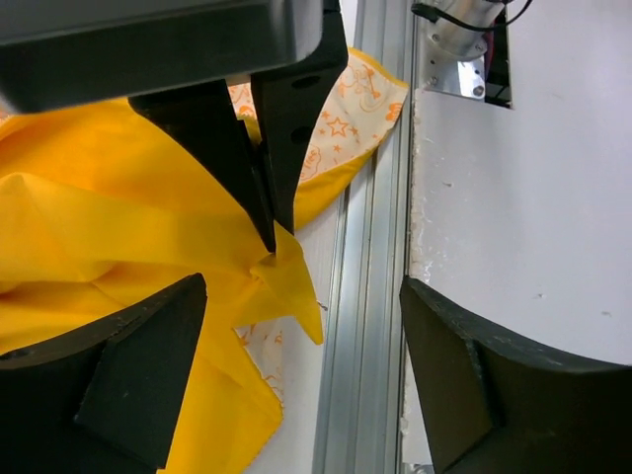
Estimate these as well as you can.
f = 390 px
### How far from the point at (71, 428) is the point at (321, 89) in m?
around 0.096m

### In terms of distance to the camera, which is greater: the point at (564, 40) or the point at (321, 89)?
the point at (564, 40)

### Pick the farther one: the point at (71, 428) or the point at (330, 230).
the point at (330, 230)

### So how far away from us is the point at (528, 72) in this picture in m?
around 0.509m

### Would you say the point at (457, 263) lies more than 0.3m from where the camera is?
yes

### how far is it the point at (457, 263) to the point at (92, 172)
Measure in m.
around 0.358m

